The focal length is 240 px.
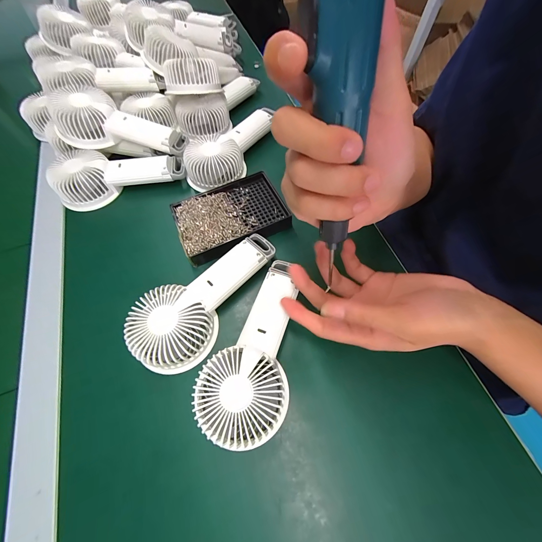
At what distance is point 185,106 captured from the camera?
376 millimetres

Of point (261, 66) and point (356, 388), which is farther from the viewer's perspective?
point (261, 66)

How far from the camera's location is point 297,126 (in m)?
0.13

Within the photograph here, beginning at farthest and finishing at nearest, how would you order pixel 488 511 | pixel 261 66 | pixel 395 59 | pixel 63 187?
pixel 261 66, pixel 63 187, pixel 488 511, pixel 395 59

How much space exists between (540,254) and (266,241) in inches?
10.08

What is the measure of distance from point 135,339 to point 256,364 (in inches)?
4.58

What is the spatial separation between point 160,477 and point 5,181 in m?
1.30

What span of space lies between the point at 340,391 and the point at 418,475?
0.286 ft

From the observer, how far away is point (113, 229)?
1.099ft

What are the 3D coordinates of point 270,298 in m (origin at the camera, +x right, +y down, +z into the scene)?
(-0.001, 0.029, 0.254)

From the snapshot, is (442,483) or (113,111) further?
(113,111)

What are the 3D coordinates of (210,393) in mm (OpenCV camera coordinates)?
(-52, 104, 207)

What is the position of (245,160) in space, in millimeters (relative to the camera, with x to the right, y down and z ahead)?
(-40, -173, 378)

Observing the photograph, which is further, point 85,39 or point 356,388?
point 85,39

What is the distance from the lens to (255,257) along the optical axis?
0.28 m

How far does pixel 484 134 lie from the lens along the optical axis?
23.0 cm

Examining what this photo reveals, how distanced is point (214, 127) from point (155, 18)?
203mm

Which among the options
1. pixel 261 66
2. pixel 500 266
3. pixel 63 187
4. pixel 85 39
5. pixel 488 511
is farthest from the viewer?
pixel 261 66

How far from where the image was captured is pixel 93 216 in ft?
1.12

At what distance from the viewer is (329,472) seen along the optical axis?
213mm

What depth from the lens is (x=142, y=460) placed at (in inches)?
8.63

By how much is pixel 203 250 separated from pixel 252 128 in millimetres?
215

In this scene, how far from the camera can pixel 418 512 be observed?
20.1cm
